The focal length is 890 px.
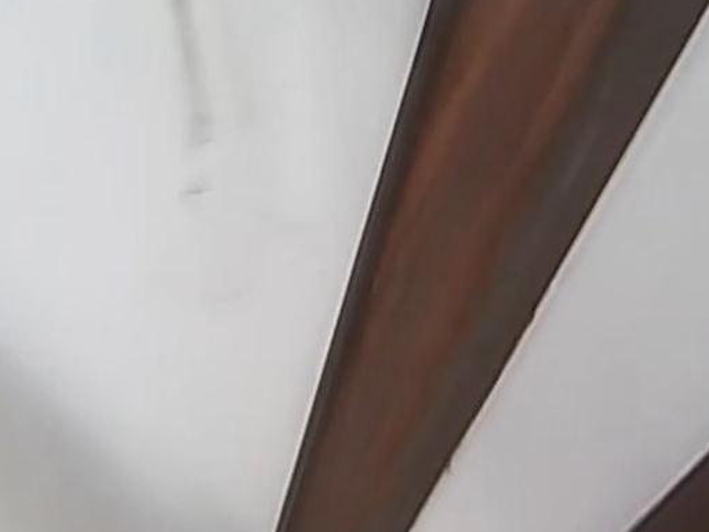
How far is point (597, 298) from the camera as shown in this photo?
17.52 inches

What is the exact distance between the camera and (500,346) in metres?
0.51

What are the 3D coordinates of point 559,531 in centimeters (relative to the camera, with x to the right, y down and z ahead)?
(11.7, 15.6, 56.7)

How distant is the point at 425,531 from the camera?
25.96 inches

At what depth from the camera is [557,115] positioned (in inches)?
15.86

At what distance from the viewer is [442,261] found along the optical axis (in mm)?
504

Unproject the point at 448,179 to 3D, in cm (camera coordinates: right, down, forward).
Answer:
(4.6, -4.5, 46.5)

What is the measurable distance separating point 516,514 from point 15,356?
65.7cm

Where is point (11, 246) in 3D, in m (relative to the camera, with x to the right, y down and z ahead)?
(-0.374, -0.021, 0.923)

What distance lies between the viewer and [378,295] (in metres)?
0.56

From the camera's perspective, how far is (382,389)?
1.975 ft

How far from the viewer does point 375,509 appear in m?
0.69

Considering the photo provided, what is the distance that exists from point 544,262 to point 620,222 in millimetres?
50

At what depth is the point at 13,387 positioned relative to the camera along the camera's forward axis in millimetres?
1045

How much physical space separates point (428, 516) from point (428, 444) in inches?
2.85

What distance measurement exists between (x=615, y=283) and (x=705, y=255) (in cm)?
4.3

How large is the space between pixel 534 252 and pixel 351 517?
35.6cm
